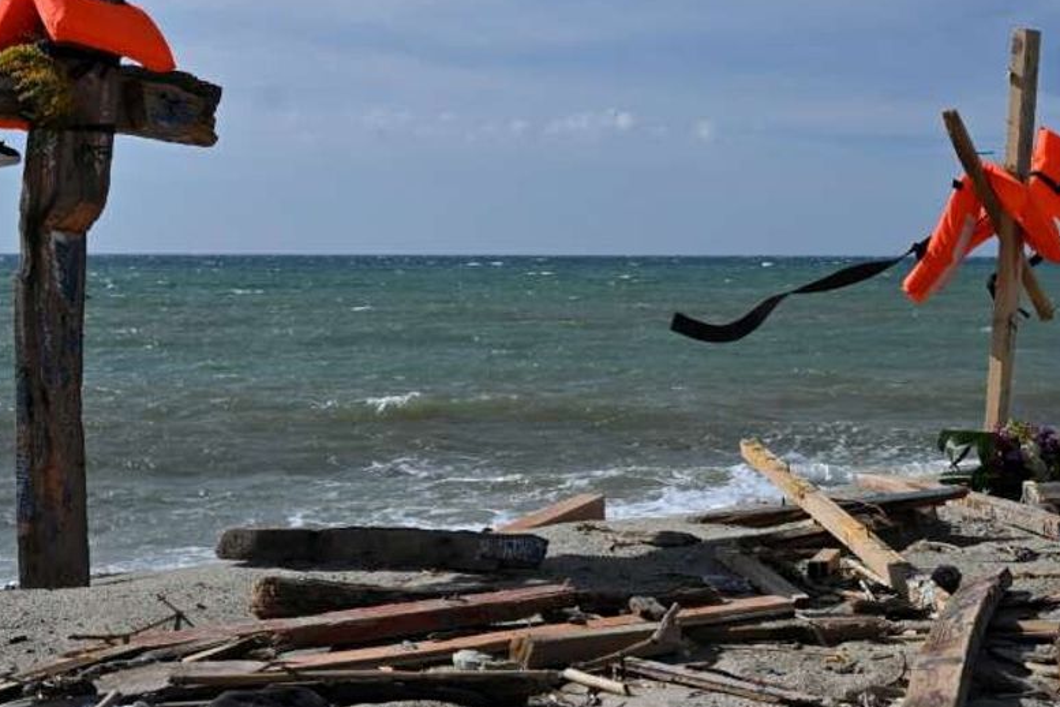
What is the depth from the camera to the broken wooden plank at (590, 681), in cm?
582.8
